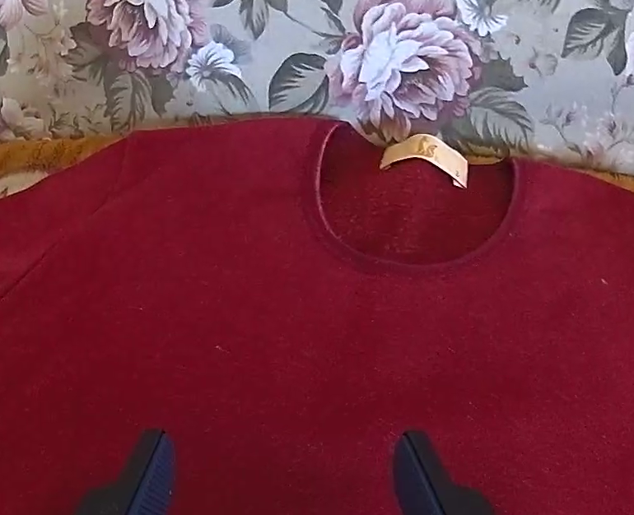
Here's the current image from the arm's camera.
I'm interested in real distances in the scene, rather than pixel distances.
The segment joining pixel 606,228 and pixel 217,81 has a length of 224 millimetres.
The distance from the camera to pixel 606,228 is 210 millimetres.
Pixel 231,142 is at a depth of 268 millimetres.
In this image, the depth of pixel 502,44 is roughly 240 millimetres.
